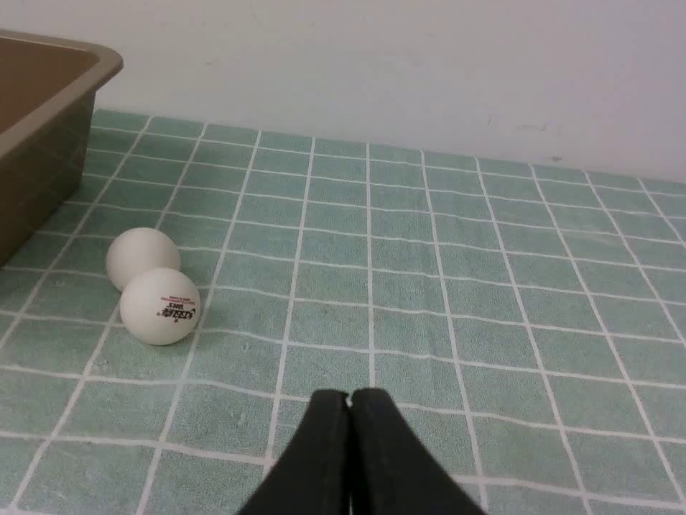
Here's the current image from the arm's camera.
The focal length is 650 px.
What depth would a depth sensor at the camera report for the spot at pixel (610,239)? 19.5 inches
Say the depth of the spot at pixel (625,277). 17.9 inches
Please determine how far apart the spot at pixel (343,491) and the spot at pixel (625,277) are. 16.5 inches
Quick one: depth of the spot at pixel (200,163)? 20.4 inches
